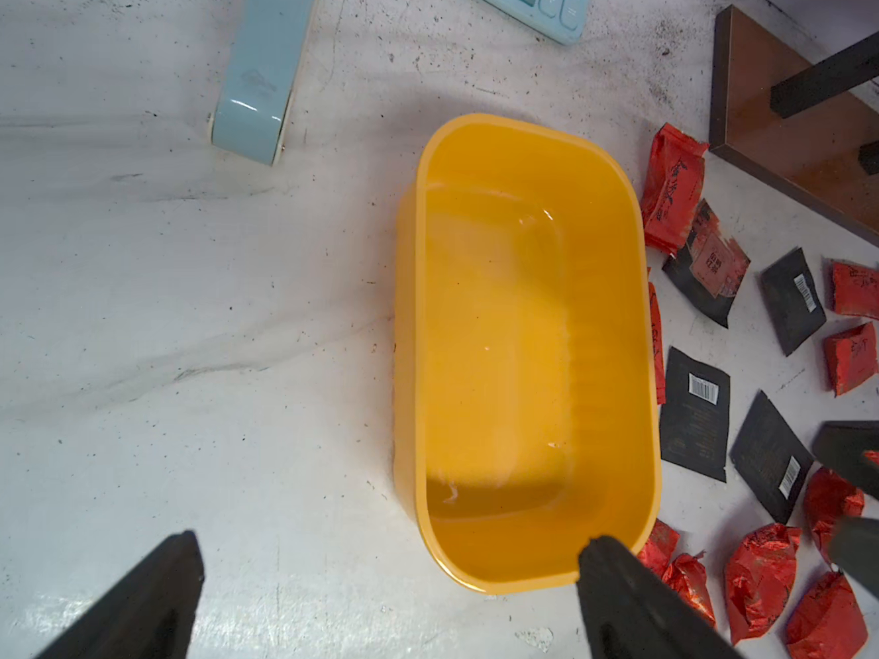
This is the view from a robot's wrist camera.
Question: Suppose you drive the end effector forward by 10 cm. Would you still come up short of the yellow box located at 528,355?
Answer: Yes.

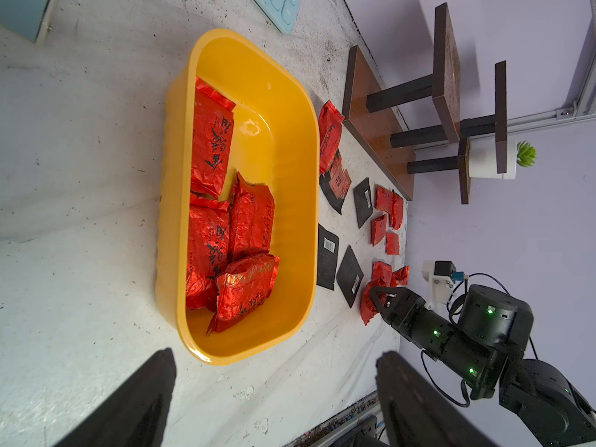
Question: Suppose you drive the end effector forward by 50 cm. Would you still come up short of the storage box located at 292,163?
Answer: No.

